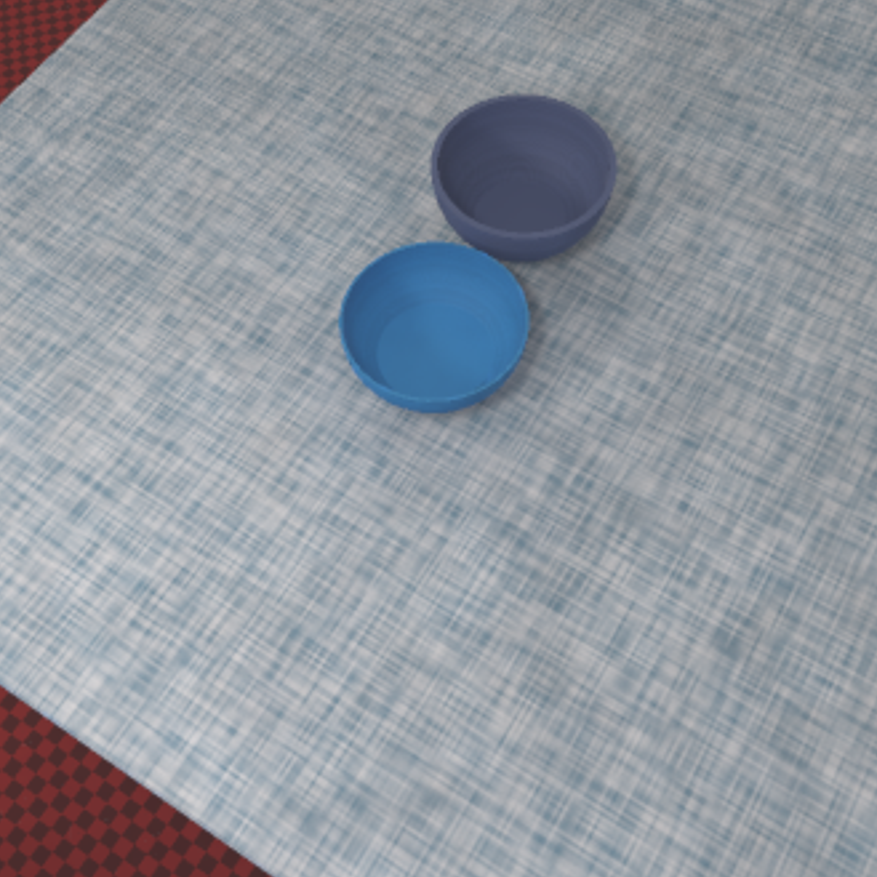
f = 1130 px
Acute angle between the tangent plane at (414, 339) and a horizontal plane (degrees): 0 deg
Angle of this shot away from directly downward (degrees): 27 deg
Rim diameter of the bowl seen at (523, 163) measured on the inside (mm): 112 mm
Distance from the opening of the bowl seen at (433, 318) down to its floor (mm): 41 mm
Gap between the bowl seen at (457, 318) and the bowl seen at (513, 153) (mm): 6 mm
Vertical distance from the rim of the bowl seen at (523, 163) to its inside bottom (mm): 57 mm
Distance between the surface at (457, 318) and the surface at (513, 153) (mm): 134 mm
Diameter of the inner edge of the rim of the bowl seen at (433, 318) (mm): 113 mm
